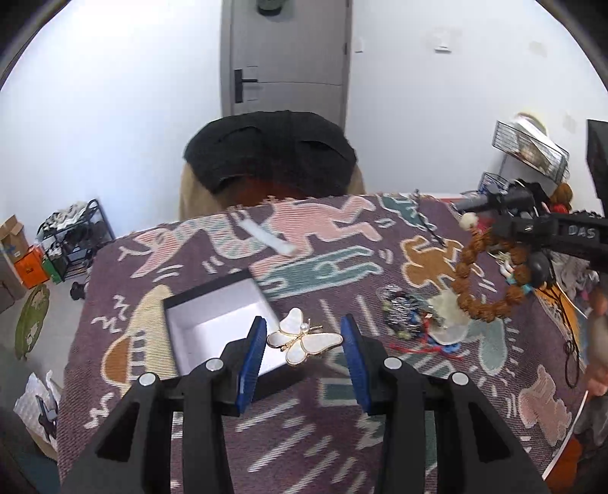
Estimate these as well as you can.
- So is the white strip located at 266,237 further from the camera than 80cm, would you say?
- Nope.
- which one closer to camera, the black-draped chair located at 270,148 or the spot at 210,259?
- The spot at 210,259 is in front.
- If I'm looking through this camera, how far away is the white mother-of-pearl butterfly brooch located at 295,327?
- Roughly 4.9in from the viewpoint.
